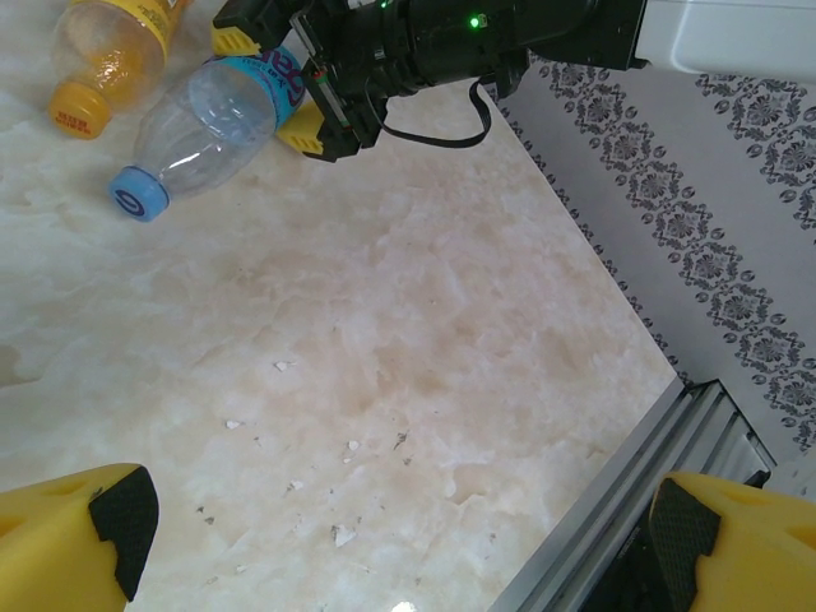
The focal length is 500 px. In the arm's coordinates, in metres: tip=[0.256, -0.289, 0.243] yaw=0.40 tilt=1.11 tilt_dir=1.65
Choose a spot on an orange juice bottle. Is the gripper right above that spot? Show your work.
Orange juice bottle: pixel (115, 58)
Going straight down, the gripper lands at: (169, 572)
Offset right in the picture ≈ -0.113 m
Offset up in the picture ≈ 0.289 m
Picture right, in the arm's axes = (cos(yaw), sin(yaw)) = (cos(0.40), sin(0.40)) = (0.921, 0.389)
Picture up, in the arm's axes = (-sin(yaw), cos(yaw)) = (-0.389, 0.921)
Move = offset right * picture right + offset up * picture up = -0.113 * (0.921, 0.389) + 0.289 * (-0.389, 0.921) = (-0.216, 0.222) m
Goal = tip + move = (0.256, -0.289) + (-0.216, 0.222) = (0.040, -0.067) m
Length of the move = sqrt((-0.216)^2 + 0.222^2) = 0.310 m
Lined up (within 0.02 m)? 0.310 >= 0.02, so no
